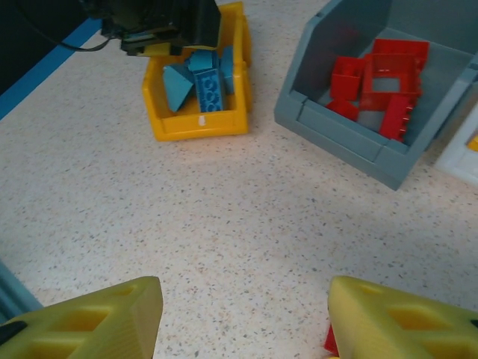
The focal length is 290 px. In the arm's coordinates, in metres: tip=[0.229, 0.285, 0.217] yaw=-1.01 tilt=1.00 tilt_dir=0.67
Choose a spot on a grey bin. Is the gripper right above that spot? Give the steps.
Grey bin: at (351, 138)
Going straight down, the gripper lands at: (284, 330)
Error right in the picture ≈ 0.082 m
Error up in the picture ≈ 0.162 m
Picture right, in the arm's axes = (cos(yaw), sin(yaw)) = (cos(-1.01), sin(-1.01)) = (0.532, -0.847)
Picture up, in the arm's axes = (-sin(yaw), cos(yaw)) = (0.847, 0.532)
Move = error right * picture right + error up * picture up = 0.082 * (0.532, -0.847) + 0.162 * (0.847, 0.532) = (0.181, 0.017) m
Target = tip + move = (0.229, 0.285) + (0.181, 0.017) = (0.410, 0.302) m
Length of the move = sqrt(0.181^2 + 0.017^2) = 0.182 m
Lined up (within 0.02 m)? 0.182 >= 0.02, so no
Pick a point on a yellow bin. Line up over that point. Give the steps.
Yellow bin: at (196, 124)
Going straight down, the gripper lands at: (284, 330)
Error right in the picture ≈ -0.085 m
Error up in the picture ≈ 0.222 m
Picture right, in the arm's axes = (cos(yaw), sin(yaw)) = (cos(-1.01), sin(-1.01)) = (0.532, -0.847)
Picture up, in the arm's axes = (-sin(yaw), cos(yaw)) = (0.847, 0.532)
Move = error right * picture right + error up * picture up = -0.085 * (0.532, -0.847) + 0.222 * (0.847, 0.532) = (0.143, 0.190) m
Target = tip + move = (0.229, 0.285) + (0.143, 0.190) = (0.372, 0.475) m
Length of the move = sqrt(0.143^2 + 0.190^2) = 0.238 m
Already lined up (within 0.02 m)? 0.238 >= 0.02, so no
